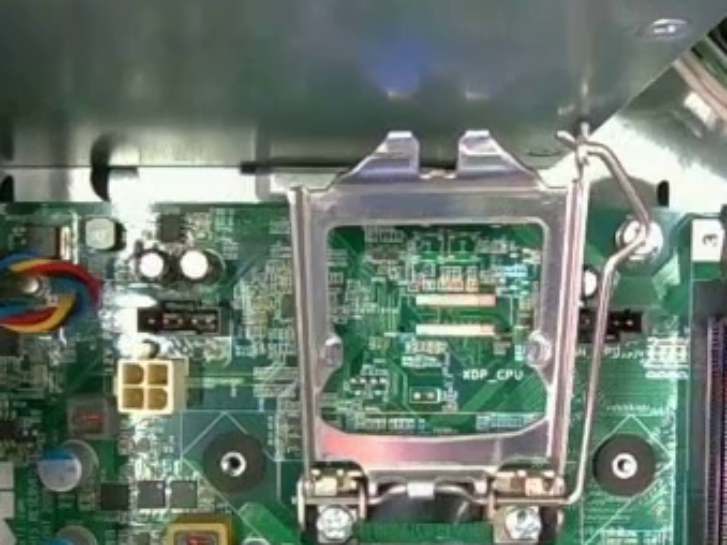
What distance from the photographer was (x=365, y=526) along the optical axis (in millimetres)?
159

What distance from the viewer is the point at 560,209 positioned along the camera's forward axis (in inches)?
5.50

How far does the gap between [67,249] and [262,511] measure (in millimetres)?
63

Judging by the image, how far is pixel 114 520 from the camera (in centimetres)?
16.0

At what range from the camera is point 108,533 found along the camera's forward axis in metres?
0.159

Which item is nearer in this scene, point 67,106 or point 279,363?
point 67,106

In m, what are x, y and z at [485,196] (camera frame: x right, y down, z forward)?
(0.020, -0.012, 0.139)

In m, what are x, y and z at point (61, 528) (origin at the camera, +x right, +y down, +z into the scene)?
(-0.059, 0.050, 0.159)

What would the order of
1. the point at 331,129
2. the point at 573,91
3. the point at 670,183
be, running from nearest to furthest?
the point at 573,91
the point at 331,129
the point at 670,183

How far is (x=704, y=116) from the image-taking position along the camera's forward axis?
0.176 metres

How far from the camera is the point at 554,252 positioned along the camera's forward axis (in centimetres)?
14.2

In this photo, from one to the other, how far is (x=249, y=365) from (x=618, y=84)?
0.273 feet

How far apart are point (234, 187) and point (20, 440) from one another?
0.065 m

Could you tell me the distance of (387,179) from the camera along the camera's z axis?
138mm

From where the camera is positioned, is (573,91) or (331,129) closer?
(573,91)

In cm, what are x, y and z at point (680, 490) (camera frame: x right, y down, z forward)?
(6.2, 4.2, 16.1)

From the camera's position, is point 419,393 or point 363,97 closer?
point 363,97

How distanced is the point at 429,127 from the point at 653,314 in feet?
0.191

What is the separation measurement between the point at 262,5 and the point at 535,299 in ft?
0.294

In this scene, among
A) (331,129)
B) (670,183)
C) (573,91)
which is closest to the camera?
(573,91)

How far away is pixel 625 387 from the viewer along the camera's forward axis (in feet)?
0.534

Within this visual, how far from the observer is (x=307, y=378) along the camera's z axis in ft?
0.483
